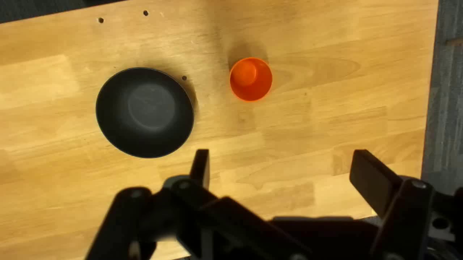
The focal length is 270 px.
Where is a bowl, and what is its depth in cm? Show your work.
Position in the image: (145, 112)
Opposite edges: (118, 72), (171, 152)
Size in pixels = sqrt((171 - 118)^2 + (152 - 72)^2) = 96 px
Physical size: about 17.0 cm
Depth = focal length * physical size / size in pixels = 270 * 17.0 / 96 = 47.8 cm
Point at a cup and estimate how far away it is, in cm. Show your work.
Position in the image: (250, 79)
Opposite edges: (229, 79), (272, 79)
Size in pixels = 272 - 229 = 43 px
Physical size: about 8.5 cm
Depth = focal length * physical size / size in pixels = 270 * 8.5 / 43 = 53.4 cm
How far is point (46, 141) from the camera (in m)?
0.543
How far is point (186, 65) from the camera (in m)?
0.515
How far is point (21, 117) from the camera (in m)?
0.523
